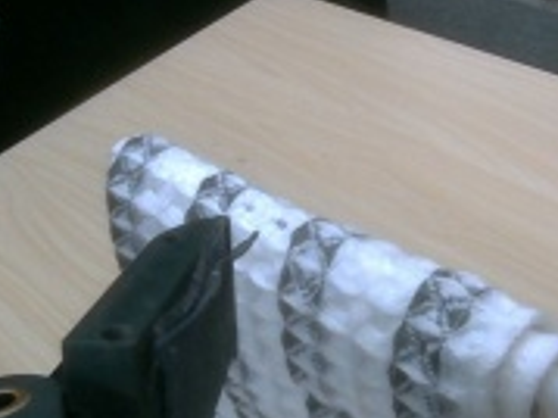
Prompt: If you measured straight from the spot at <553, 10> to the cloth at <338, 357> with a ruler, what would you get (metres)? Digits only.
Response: 1.723

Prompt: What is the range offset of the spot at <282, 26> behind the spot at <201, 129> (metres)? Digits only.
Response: 0.090

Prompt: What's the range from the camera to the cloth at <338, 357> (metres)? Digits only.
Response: 0.162

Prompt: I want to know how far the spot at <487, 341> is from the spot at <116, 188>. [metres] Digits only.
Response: 0.120

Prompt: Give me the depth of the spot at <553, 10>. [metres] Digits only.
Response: 1.648

